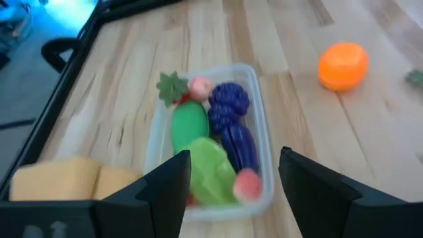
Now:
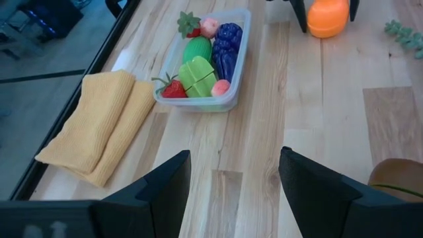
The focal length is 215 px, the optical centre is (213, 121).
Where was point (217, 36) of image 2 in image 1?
[215, 101]
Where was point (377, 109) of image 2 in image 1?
out of view
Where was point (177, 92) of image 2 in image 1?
hidden
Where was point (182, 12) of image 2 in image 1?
[162, 74]
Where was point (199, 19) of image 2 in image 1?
[186, 81]
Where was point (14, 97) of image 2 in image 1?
out of view
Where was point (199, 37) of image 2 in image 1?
[188, 102]
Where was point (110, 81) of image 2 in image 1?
[61, 176]
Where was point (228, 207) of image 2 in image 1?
out of view
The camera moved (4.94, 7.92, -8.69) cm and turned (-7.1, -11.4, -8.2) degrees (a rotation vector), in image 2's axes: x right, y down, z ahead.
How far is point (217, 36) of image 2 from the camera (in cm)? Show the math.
Match in image 1: (215, 101)
Lens distortion: small
Without the rotation = (215, 101) rotated by (7.1, 11.4, 8.2) degrees = (264, 77)
Shift in x = 264 − 217 = 47 px
Pixels from centre = 264 − 213 = 51 px
Depth = (focal length × move right − pixels from centre × move ahead) / shift = (215 × 4.94 − 51 × (-8.69)) / 47 = (1062.1 − (-443.19)) / 47 = 1505.29 / 47 = 32.0 cm
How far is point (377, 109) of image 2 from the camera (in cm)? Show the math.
Match in image 1: out of view, so can't triangulate
Estimated depth ≈ 23.7 cm
